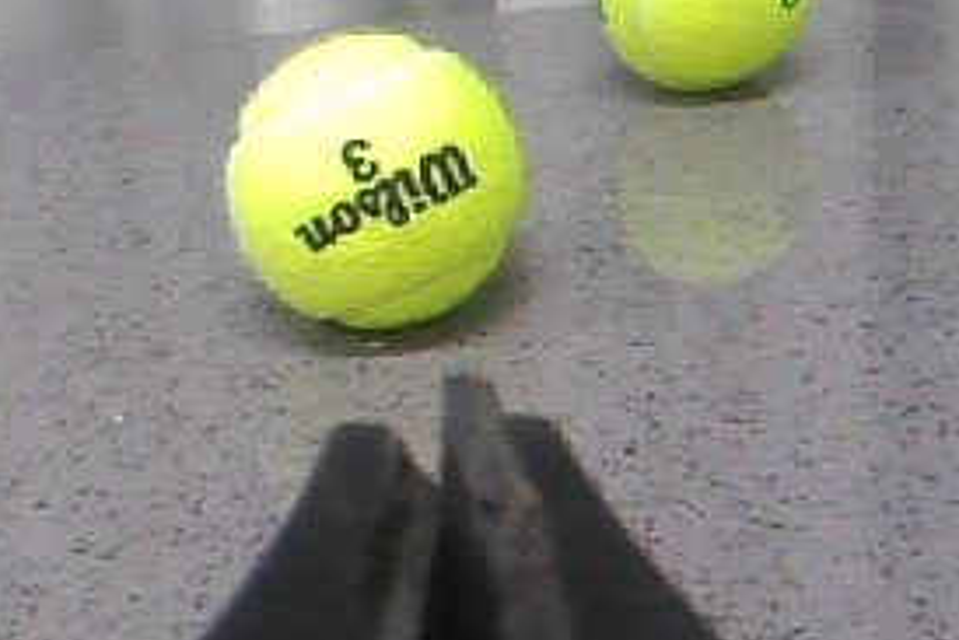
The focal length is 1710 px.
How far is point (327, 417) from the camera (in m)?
0.358
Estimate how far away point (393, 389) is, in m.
0.368
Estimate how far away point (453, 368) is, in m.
0.373
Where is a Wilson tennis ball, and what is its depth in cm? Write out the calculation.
Pixel: (379, 183)
Opposite edges: (225, 180), (526, 180)
Apparent size = 526 - 225 = 301 px
Real size ~ 6.7 cm
Distance = focal length * real size / apparent size = 1710 * 6.7 / 301 = 38.1 cm
